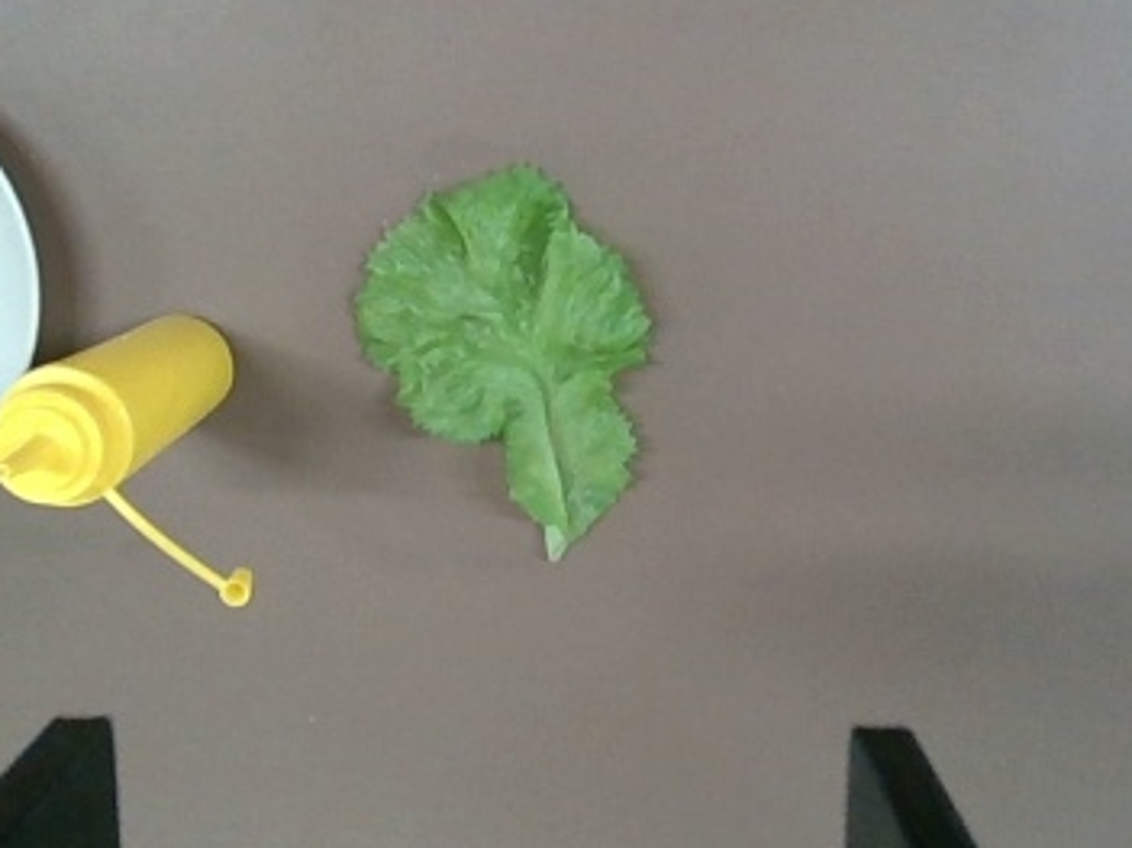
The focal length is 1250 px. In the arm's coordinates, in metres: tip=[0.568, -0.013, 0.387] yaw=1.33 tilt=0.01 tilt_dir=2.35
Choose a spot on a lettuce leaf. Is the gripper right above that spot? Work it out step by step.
Lettuce leaf: at (498, 314)
Going straight down, the gripper lands at: (539, 345)
Offset right in the image ≈ -0.017 m
Offset up in the image ≈ 0.013 m
Image right, in the arm's axes = (cos(yaw), sin(yaw)) = (cos(1.33), sin(1.33)) = (0.238, 0.971)
Image up, in the arm's axes = (-sin(yaw), cos(yaw)) = (-0.971, 0.238)
Move = offset right × image right + offset up × image up = -0.017 × (0.238, 0.971) + 0.013 × (-0.971, 0.238) = (-0.017, -0.013) m
Goal = tip + move = (0.568, -0.013) + (-0.017, -0.013) = (0.551, -0.026) m
Length of the move = √((-0.017)² + (-0.013)²) = 0.021 m
Lined up (within 0.02 m)? 0.021 ≥ 0.02, so no
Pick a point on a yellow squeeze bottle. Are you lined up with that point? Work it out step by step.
Yellow squeeze bottle: at (91, 417)
Going straight down, the gripper lands at: (539, 345)
Offset right in the image ≈ -0.143 m
Offset up in the image ≈ -0.002 m
Image right, in the arm's axes = (cos(yaw), sin(yaw)) = (cos(1.33), sin(1.33)) = (0.238, 0.971)
Image up, in the arm's axes = (-sin(yaw), cos(yaw)) = (-0.971, 0.238)
Move = offset right × image right + offset up × image up = -0.143 × (0.238, 0.971) + (-0.002) × (-0.971, 0.238) = (-0.032, -0.139) m
Goal = tip + move = (0.568, -0.013) + (-0.032, -0.139) = (0.536, -0.152) m
Length of the move = √((-0.032)² + (-0.139)²) = 0.143 m
Lined up (within 0.02 m)? 0.143 ≥ 0.02, so no
